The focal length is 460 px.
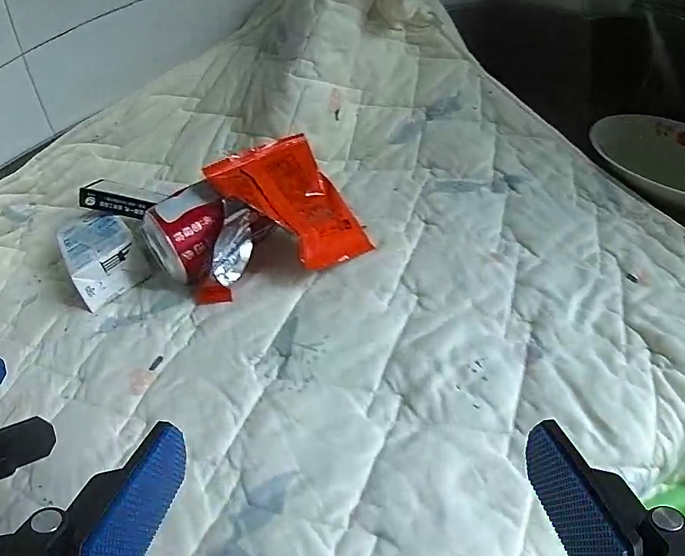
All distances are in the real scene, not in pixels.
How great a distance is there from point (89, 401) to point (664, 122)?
60.9 cm

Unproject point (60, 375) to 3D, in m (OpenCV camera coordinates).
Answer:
(-0.214, 0.071, 0.296)

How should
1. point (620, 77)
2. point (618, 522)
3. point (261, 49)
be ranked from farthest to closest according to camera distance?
point (620, 77)
point (261, 49)
point (618, 522)

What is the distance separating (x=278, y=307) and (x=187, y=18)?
36.6cm

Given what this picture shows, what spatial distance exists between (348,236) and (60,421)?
0.244 m

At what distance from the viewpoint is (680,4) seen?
0.387m

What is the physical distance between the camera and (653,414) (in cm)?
19.1

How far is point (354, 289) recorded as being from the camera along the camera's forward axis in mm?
307

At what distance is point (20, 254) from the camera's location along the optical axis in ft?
1.435

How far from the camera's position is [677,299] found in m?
0.241

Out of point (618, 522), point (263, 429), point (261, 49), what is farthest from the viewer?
point (261, 49)

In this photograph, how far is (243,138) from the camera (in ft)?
1.486

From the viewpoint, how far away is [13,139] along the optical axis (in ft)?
1.346

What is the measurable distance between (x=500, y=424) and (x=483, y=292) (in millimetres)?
97

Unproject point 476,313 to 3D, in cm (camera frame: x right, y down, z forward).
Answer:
(8.1, 2.1, 27.1)

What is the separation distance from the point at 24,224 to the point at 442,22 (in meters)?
0.516

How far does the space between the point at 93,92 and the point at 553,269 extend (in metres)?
0.492

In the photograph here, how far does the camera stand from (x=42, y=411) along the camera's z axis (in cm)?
27.0

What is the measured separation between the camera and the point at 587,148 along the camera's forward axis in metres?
0.420

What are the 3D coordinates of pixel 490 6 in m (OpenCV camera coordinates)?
(0.221, -0.416, 0.585)

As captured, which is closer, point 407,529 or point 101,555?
point 101,555

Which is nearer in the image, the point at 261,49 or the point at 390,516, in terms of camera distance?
the point at 390,516

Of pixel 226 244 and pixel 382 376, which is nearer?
pixel 382 376
